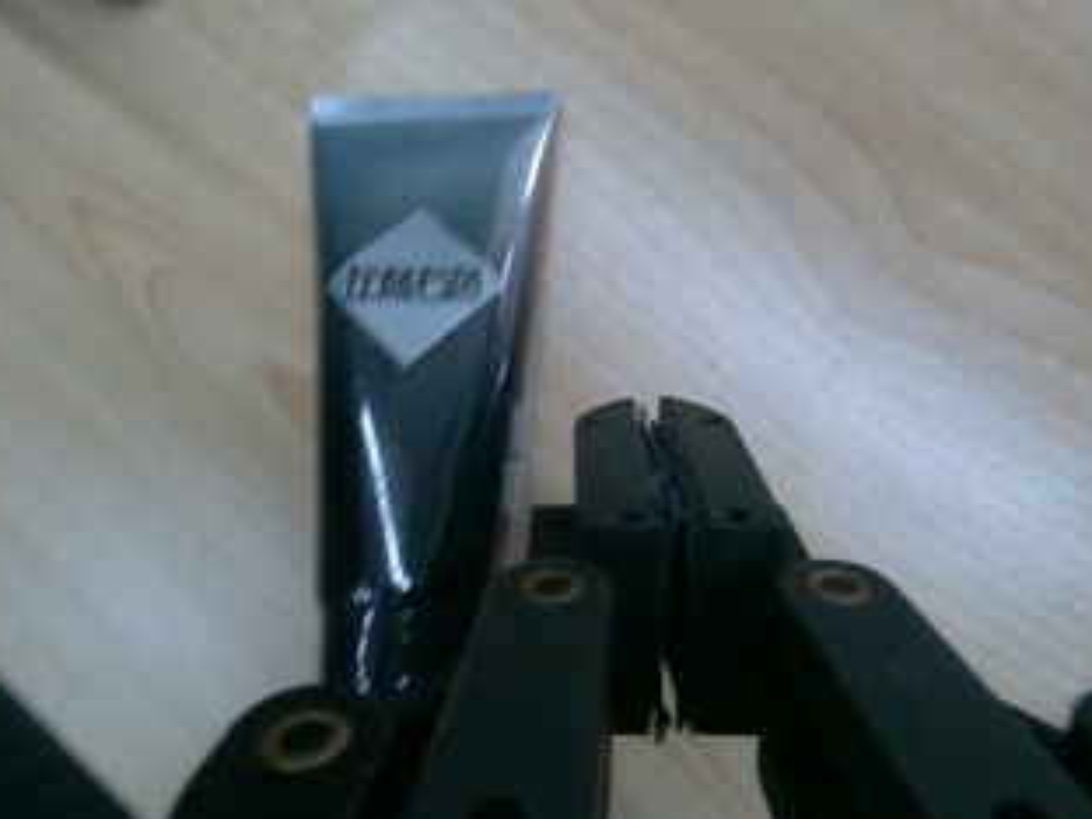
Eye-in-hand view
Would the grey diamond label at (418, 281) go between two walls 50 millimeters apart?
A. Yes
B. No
A
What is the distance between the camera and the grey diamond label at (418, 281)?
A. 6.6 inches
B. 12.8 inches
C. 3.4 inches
A
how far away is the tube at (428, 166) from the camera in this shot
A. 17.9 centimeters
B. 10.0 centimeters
A
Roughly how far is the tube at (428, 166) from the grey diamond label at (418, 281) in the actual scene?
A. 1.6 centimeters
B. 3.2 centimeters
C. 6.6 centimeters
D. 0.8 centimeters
B
